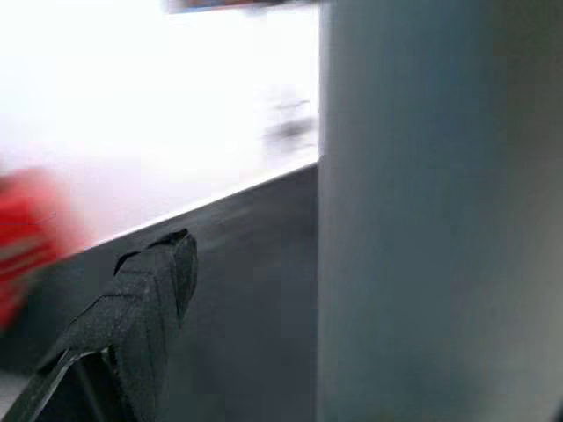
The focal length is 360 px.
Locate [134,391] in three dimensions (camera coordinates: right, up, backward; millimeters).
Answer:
(-26, -33, -63)

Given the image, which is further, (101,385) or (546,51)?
(101,385)

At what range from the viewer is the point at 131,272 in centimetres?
8.2

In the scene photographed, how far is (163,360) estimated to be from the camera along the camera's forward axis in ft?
0.234

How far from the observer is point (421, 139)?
45 mm

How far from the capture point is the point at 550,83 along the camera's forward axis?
0.037m

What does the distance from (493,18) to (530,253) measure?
3.2cm

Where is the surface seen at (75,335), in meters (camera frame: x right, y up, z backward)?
(-0.037, -0.023, -0.062)

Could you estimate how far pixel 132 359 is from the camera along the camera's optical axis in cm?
6.3

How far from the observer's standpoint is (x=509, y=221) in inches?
1.79

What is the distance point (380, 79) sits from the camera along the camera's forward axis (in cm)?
4.5

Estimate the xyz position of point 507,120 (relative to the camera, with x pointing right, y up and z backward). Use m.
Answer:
(0.025, 0.010, -0.040)

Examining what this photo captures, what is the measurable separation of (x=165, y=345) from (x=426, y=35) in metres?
0.070

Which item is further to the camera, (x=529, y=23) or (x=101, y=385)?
(x=101, y=385)

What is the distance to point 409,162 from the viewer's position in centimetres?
4.7

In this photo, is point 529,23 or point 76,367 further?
point 76,367

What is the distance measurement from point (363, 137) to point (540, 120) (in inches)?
0.82

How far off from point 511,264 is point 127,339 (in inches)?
2.45

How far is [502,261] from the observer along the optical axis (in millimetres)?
49
